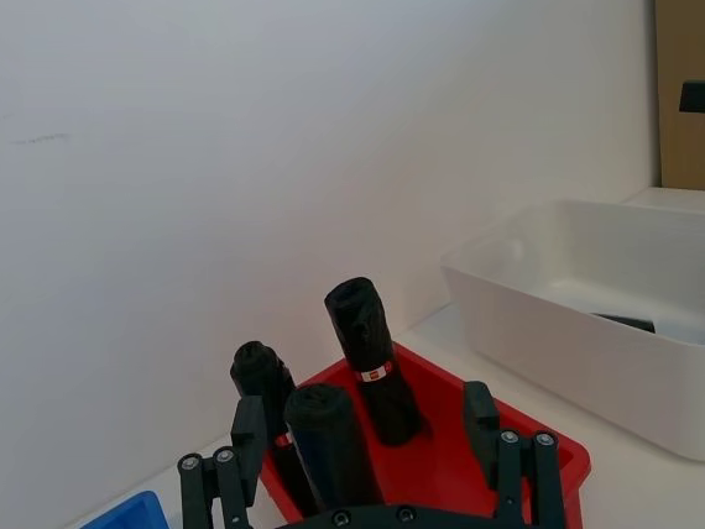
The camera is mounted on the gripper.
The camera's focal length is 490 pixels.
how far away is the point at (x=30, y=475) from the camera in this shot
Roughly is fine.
0.45 m.
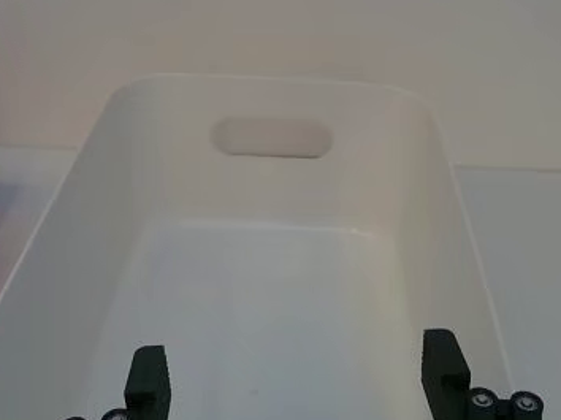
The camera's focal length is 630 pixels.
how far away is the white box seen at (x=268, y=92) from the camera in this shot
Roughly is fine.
0.39 m.
